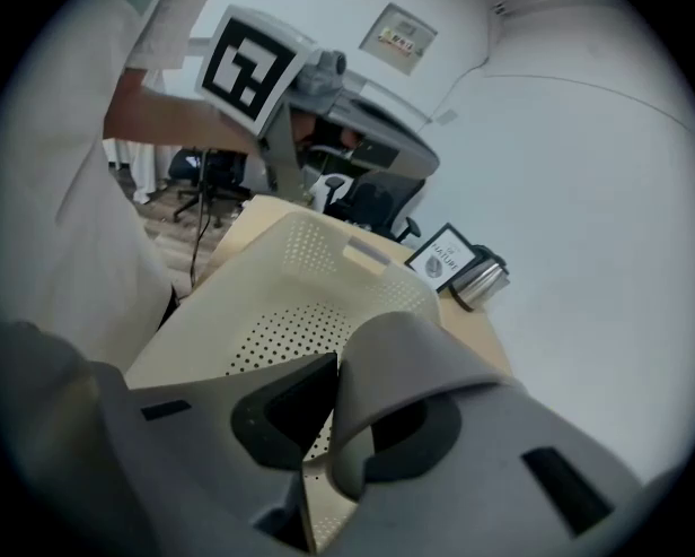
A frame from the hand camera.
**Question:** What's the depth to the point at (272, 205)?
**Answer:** 420 millimeters

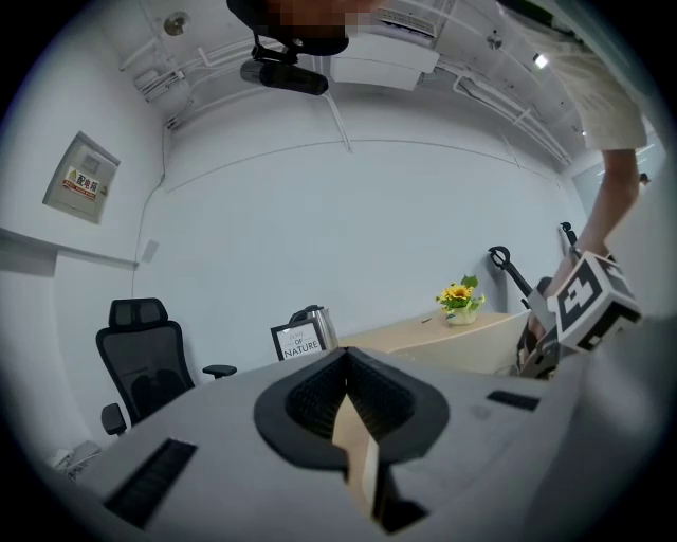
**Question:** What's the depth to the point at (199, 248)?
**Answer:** 857 millimeters

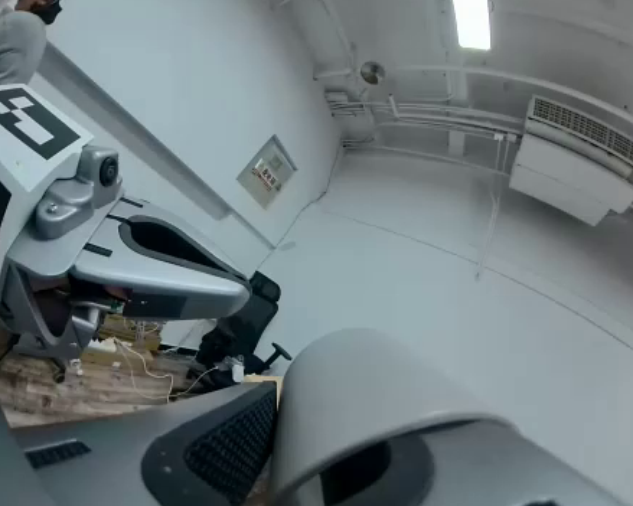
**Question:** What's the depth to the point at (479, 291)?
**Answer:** 1431 millimeters

